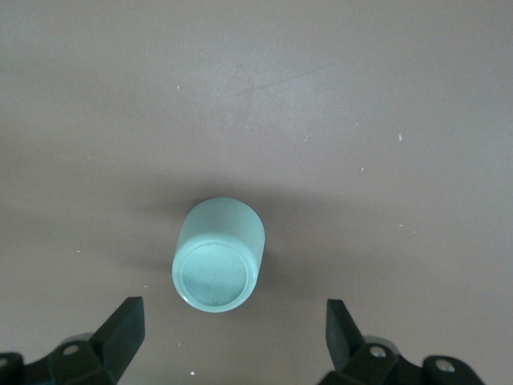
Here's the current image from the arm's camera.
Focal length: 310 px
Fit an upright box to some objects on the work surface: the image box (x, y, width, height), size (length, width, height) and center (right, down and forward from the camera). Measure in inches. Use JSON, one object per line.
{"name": "light blue plastic cup", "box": [172, 197, 93, 116], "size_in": [2.5, 2.3, 3.3], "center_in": [-0.9, 1.6, 9.4]}

